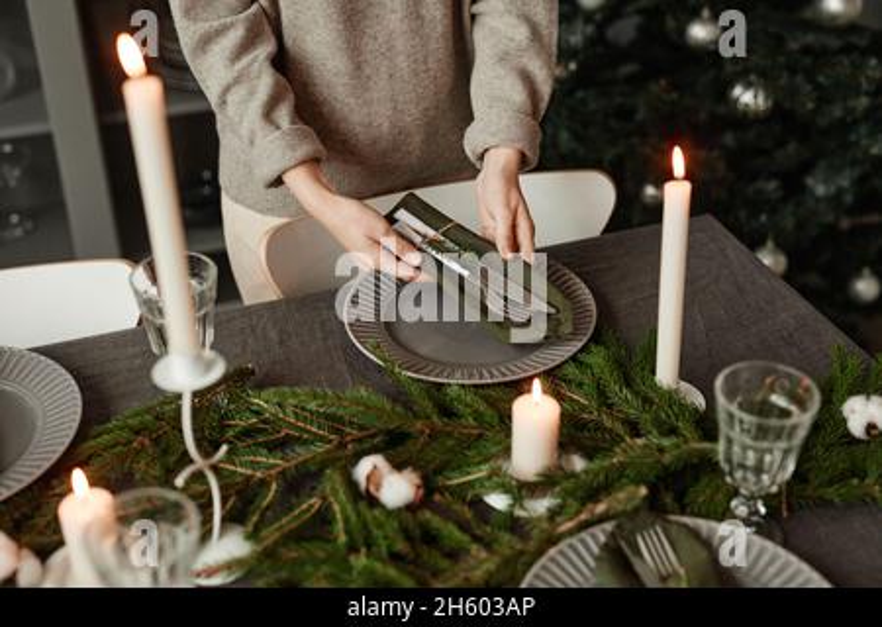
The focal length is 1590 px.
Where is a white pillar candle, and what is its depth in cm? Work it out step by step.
Location: (157, 196)
Opposite edges: (130, 36), (189, 353)
Apparent size = sqrt((189 - 130)^2 + (353 - 36)^2) = 322 px
Real size ≈ 24.0 cm
Distance from the camera = focal length * real size / apparent size = 1590 * 24.0 / 322 = 118.5 cm
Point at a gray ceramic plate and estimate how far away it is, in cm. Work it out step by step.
Location: (749, 575)
Opposite edges: (538, 563), (828, 582)
Apparent size = sqrt((828 - 538)^2 + (582 - 563)^2) = 291 px
Real size ≈ 24.5 cm
Distance from the camera = focal length * real size / apparent size = 1590 * 24.5 / 291 = 133.9 cm
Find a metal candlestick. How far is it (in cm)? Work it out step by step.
Location: (187, 385)
Opposite edges: (183, 355), (226, 582)
Apparent size = sqrt((226 - 183)^2 + (582 - 355)^2) = 231 px
Real size ≈ 18.0 cm
Distance from the camera = focal length * real size / apparent size = 1590 * 18.0 / 231 = 123.9 cm
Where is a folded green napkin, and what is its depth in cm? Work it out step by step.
Location: (477, 249)
Opposite edges: (396, 204), (565, 336)
Apparent size = sqrt((565 - 396)^2 + (336 - 204)^2) = 214 px
Real size ≈ 22.8 cm
Distance from the camera = focal length * real size / apparent size = 1590 * 22.8 / 214 = 169.4 cm
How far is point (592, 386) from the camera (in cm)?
155.4
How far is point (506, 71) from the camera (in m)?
1.979
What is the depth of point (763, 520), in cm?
140.3
